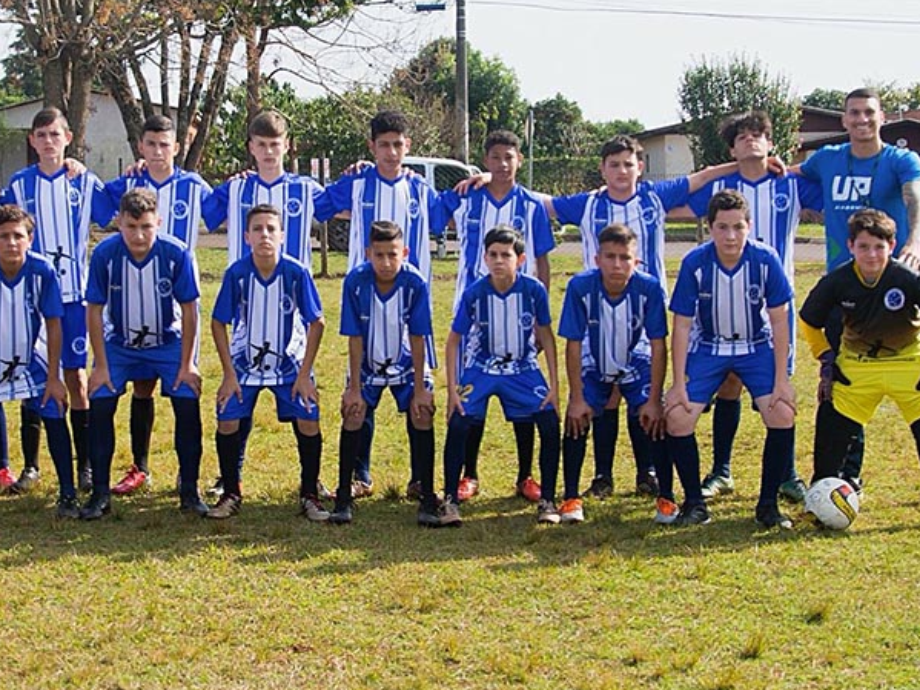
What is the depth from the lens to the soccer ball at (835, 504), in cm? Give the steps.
Opposite edges: (804, 504), (859, 504)
Actual span across the view ≈ 25.3 cm
Span in pixels = 859 - 804 = 55 px
Focal length ≈ 1290 px
Depth = focal length · actual span / span in pixels = 1290 · 25.3 / 55 = 593.4 cm
